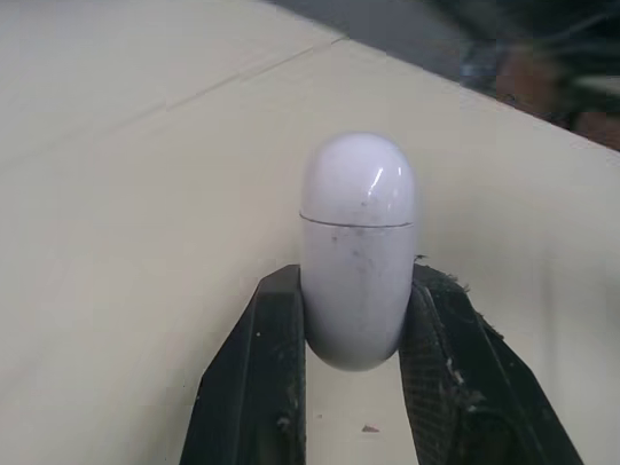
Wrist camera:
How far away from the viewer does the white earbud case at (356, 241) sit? Its depth is about 7 centimeters.
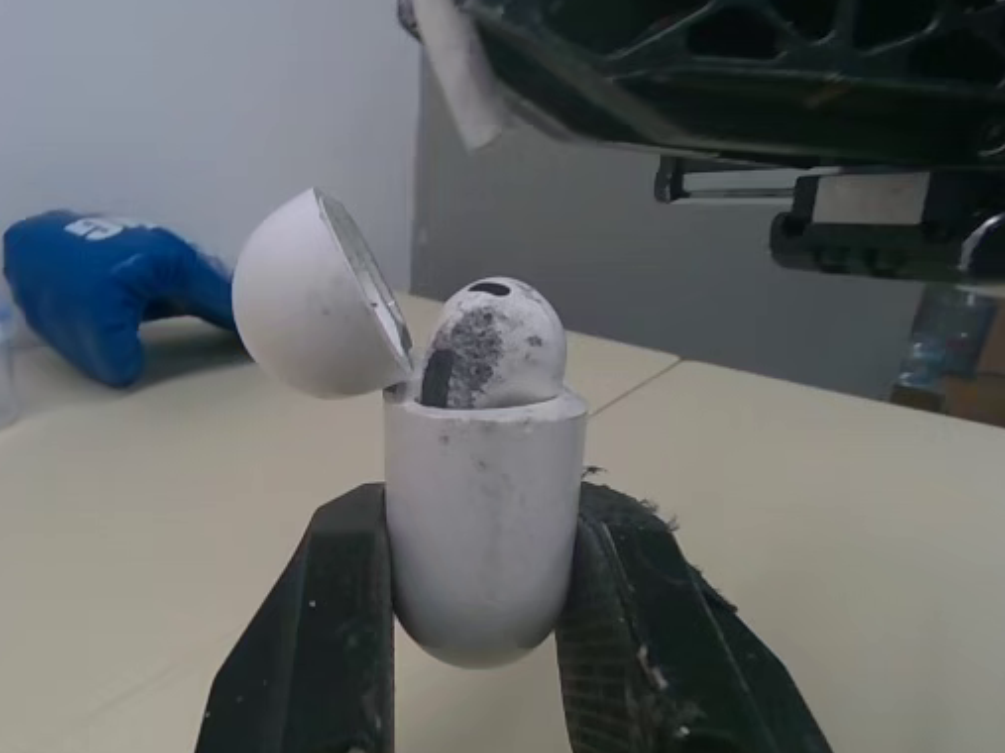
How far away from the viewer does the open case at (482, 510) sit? Its depth is about 7 centimeters.
